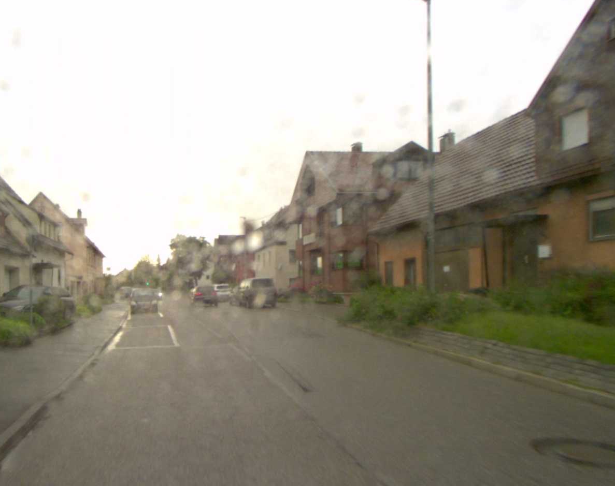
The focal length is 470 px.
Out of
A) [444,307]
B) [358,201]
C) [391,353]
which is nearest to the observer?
[391,353]

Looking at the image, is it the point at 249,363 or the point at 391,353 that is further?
the point at 391,353

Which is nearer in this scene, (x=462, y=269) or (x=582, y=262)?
(x=582, y=262)

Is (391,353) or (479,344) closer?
(479,344)

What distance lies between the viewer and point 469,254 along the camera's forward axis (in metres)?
20.3

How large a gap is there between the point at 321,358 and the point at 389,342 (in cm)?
276

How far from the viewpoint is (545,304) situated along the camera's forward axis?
1444 cm

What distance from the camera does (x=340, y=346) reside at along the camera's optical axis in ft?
40.5

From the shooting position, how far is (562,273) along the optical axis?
16.4m

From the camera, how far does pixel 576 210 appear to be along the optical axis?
52.7 feet

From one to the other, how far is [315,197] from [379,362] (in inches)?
1068

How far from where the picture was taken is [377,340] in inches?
518

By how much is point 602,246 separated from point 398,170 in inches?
752

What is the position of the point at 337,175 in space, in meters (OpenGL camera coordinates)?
(1.49, 4.29, -33.20)

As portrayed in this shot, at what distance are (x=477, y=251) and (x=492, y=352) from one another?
11.2 meters

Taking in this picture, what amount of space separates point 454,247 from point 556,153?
5351 mm

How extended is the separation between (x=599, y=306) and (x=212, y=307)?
23938mm

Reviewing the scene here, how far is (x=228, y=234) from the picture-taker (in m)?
79.8

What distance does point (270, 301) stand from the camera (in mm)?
30746

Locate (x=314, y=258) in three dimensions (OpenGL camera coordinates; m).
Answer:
(0.13, -1.26, -36.89)

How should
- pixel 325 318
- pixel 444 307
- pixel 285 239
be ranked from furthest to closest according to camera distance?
pixel 285 239 > pixel 325 318 > pixel 444 307

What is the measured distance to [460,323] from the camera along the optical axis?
39.3 ft

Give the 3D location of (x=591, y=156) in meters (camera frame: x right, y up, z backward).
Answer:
(7.26, 2.21, -15.66)
